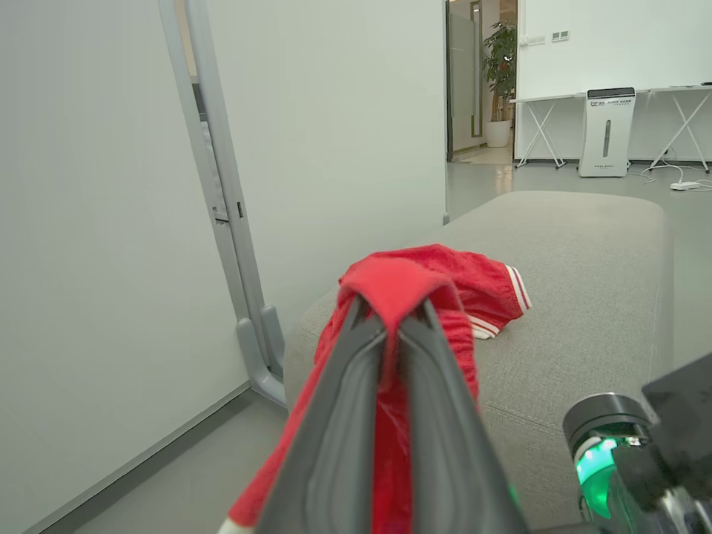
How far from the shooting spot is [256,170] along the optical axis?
81.6cm

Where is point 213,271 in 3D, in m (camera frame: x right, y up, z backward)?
(-0.298, -0.009, -0.783)

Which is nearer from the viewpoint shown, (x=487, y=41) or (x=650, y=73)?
(x=650, y=73)

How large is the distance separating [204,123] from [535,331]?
69.7 centimetres

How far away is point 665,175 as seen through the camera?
2.489m

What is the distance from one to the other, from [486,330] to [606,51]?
3.115 m

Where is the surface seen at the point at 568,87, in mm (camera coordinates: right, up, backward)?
(1706, 1448, -2720)

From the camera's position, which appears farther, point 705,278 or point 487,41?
point 487,41

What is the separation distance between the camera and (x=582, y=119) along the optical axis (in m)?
2.786

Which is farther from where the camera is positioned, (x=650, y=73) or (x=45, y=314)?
(x=650, y=73)

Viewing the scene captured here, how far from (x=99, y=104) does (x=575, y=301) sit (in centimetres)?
80.0

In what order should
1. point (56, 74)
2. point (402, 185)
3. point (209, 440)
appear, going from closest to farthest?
point (56, 74) → point (209, 440) → point (402, 185)

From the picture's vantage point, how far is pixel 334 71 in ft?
3.037

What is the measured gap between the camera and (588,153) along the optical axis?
2.635 m

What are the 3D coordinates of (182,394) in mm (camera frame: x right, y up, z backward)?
(-358, -263, -773)

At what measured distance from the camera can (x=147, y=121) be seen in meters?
0.637

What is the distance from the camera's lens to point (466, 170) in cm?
334.1

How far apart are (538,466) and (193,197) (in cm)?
70.9

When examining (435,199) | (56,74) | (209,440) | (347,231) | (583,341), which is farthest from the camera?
(435,199)

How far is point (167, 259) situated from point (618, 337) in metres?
0.751

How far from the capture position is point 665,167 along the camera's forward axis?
2.644m

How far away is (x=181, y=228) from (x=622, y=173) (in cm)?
307.5

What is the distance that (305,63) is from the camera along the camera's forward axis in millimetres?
855
